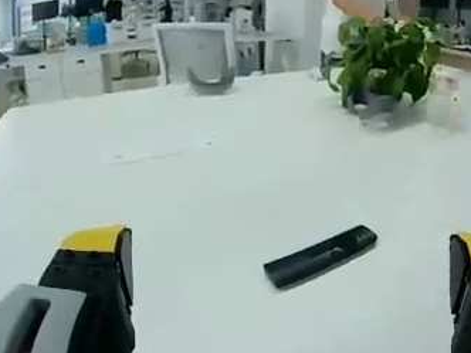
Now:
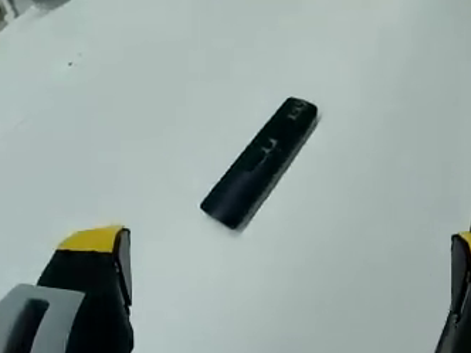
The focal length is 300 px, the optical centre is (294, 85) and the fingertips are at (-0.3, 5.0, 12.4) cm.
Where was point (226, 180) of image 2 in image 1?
[290, 257]
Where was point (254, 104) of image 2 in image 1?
[335, 221]
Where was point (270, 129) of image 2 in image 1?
[337, 239]
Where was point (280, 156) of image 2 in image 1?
[336, 258]
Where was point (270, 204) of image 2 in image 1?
[313, 285]
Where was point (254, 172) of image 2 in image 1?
[313, 260]
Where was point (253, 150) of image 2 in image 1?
[318, 247]
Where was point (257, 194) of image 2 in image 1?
[308, 274]
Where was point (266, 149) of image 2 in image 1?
[327, 250]
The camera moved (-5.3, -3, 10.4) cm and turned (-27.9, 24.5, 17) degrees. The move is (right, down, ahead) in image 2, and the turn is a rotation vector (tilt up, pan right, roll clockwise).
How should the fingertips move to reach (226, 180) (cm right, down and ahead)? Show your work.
Same point in image 1: (290, 257)
Lens distortion: too large to triangulate
Depth by eye ~ 24.9 cm
Right of the camera ~ -6.0 cm
Down from the camera ~ 8.4 cm
From the fingertips = (right, down, depth) - fingertips = (-6.0, 8.4, 24.9) - (-0.3, 5.0, 12.4) = (-5.7, 3.4, 12.5) cm
Is that point where the fingertips would close? no
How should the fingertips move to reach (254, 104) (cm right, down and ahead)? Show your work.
Same point in image 1: (335, 221)
Lens distortion: too large to triangulate
Depth by eye ~ 33.2 cm
Right of the camera = (x - centre x) * depth / focal length = (254 - 294) * 33.2 / 300 = -4.4 cm
Down from the camera = (y - centre y) * depth / focal length = (104 - 85) * 33.2 / 300 = 2.1 cm
From the fingertips = (right, down, depth) - fingertips = (-4.4, 2.1, 33.2) - (-0.3, 5.0, 12.4) = (-4.1, -2.9, 20.8) cm
Is that point where the fingertips would close? no
